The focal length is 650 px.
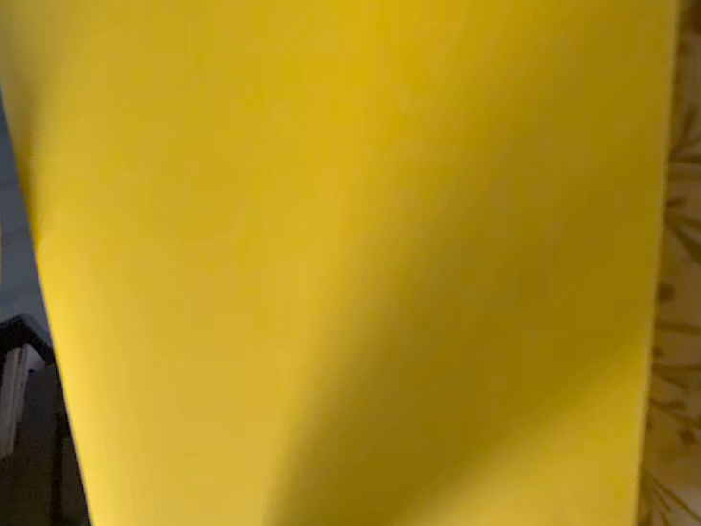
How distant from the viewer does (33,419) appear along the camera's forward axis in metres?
0.16

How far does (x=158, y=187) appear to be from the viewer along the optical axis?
0.10 m

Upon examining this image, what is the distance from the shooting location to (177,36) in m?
0.09

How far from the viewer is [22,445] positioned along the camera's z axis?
0.16 metres

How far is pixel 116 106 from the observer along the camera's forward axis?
0.333 feet

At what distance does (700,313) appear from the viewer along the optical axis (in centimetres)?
8.6

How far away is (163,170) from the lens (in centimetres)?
10.0

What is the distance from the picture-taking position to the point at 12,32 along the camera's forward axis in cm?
11.3

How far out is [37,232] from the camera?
12.1cm
